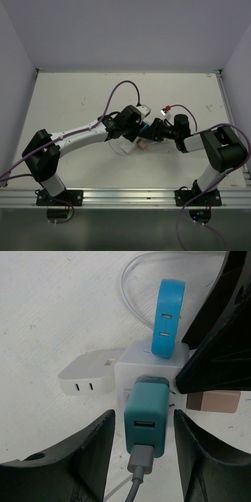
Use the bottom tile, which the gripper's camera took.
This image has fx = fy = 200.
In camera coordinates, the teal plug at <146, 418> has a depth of 12.3 centimeters.
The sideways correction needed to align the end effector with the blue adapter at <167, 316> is 1.6 centimeters to the right.
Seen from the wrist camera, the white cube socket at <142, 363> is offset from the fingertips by 0.2 centimeters to the left.
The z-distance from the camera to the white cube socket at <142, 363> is 15.7 centimeters.
